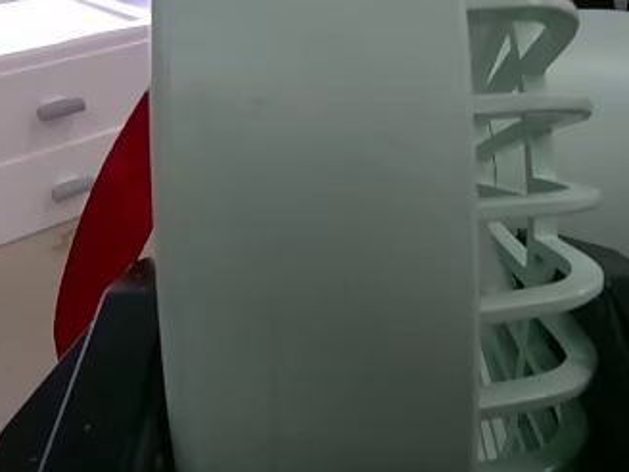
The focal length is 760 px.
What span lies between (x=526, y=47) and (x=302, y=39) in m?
0.03

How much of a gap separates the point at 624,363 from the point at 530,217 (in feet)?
0.06

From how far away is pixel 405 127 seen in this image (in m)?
0.06

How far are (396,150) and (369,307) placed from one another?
12 millimetres

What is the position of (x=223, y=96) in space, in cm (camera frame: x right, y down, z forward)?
(-0.7, -1.0, 5.6)

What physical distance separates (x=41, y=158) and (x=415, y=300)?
40.7 cm

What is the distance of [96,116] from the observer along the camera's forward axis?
1.465 ft

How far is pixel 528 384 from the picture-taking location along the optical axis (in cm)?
6.5

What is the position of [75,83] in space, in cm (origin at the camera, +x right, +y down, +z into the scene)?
(-13.7, -8.8, 43.1)

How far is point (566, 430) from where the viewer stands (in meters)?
0.07

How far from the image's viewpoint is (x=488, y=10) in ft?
0.23

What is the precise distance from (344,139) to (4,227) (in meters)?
0.41

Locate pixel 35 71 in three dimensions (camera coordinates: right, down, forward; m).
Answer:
(-0.153, -0.090, 0.411)

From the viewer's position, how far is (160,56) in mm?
57

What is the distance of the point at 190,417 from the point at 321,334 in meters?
0.01

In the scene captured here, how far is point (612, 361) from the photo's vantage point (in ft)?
0.22

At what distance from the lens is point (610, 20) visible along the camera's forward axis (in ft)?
0.38

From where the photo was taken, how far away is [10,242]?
43.7cm
